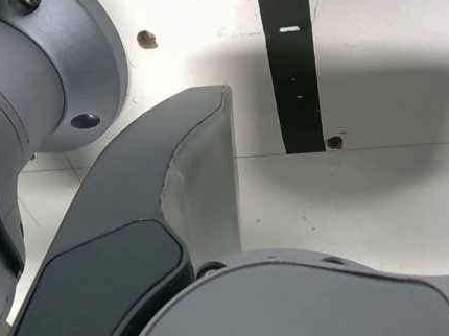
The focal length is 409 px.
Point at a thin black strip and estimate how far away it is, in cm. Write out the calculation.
Position in the image: (282, 11)
Endpoints: (261, 15), (309, 10)
Size in the image = sqrt((309 - 261)**2 + (15 - 10)**2) = 48 px
Actual size ~ 2.0 cm
Distance = focal length * actual size / size in the image = 409 * 2.0 / 48 = 17.0 cm
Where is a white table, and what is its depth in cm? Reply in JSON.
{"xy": [439, 1], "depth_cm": 15.6}
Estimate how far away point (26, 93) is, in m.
0.153
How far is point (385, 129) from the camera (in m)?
0.195
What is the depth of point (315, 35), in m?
0.171
